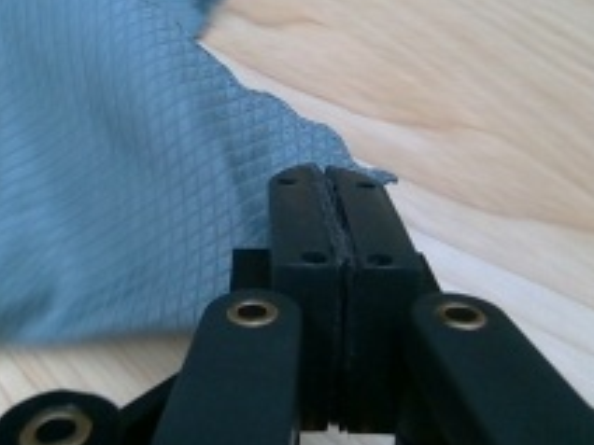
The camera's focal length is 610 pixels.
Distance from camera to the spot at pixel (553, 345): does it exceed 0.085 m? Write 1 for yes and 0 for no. 1
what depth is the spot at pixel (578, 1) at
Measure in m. 0.185 m
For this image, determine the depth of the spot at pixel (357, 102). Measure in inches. 6.2 in
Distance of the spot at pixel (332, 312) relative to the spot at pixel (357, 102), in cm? 9.1 cm
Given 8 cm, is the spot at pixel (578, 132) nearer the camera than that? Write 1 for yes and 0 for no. 0
